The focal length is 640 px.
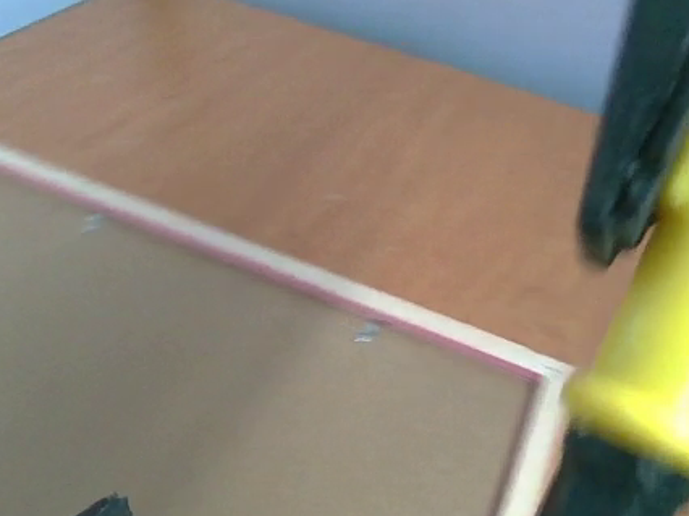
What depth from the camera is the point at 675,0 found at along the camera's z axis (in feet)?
0.209

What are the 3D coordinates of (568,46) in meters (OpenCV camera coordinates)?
(0.216, -0.204, 0.624)

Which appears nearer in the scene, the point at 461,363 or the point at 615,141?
the point at 615,141

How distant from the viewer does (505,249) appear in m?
0.444

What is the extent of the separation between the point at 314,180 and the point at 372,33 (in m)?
0.305

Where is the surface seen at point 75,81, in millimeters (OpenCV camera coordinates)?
(-241, -157, 576)

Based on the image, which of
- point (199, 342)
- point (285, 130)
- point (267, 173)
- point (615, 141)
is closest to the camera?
point (615, 141)

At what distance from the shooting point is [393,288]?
16.11 inches

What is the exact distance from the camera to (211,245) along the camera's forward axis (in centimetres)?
41.9

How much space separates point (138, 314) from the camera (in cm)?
37.3

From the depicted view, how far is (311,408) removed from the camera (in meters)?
0.334

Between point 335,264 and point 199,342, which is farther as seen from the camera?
point 335,264

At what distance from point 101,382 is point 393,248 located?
207 millimetres

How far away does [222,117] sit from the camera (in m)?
0.547

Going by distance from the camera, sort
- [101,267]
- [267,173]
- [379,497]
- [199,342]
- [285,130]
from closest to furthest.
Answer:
[379,497], [199,342], [101,267], [267,173], [285,130]

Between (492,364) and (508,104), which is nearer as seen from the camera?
(492,364)

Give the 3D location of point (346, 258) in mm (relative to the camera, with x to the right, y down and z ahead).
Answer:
(2, 0, 428)

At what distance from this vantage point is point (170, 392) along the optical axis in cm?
33.5

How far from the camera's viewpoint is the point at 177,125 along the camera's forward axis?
534mm

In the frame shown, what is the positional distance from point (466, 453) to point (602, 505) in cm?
26.7

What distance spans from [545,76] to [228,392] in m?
0.481

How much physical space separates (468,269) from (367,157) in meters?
0.141

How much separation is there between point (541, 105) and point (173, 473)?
0.468 m
